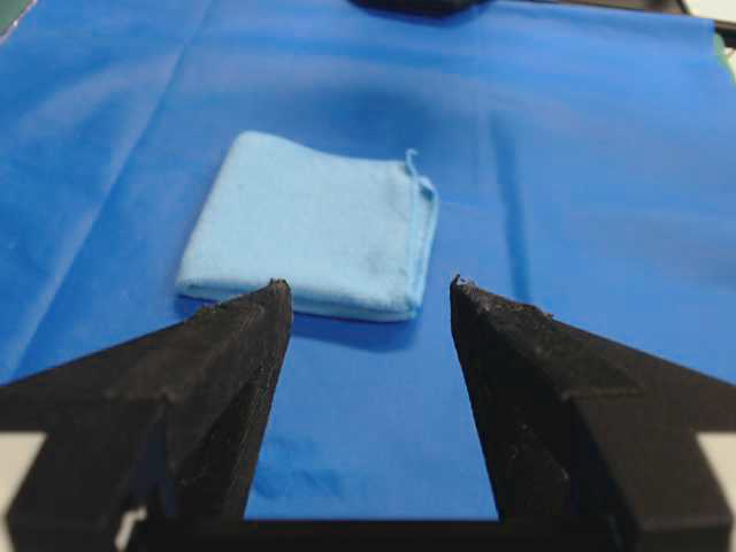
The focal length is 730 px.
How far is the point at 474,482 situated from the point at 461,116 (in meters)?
0.344

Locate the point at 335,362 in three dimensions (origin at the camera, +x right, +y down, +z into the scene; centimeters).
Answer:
(-1.1, 5.3, 42.5)

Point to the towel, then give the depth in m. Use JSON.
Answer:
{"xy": [311, 225], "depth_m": 0.481}

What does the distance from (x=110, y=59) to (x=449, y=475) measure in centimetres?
47.0

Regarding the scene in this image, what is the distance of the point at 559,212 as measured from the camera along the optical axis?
1.777 ft

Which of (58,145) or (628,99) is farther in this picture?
(628,99)

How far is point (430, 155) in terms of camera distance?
0.578 meters

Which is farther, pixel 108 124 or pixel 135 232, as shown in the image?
pixel 108 124

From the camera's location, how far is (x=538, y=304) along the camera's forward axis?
18.63 inches

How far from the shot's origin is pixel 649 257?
0.515 metres

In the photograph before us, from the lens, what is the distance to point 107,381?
86 mm

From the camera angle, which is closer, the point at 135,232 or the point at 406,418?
the point at 406,418

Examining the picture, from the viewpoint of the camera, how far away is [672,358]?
1.478 ft

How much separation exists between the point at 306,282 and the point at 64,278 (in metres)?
0.151

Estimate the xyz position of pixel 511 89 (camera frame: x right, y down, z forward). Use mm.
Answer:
(141, -165, 661)

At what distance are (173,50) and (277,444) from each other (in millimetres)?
419

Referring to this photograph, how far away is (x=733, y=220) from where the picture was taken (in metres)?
0.553

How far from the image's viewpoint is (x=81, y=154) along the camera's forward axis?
1.774 ft
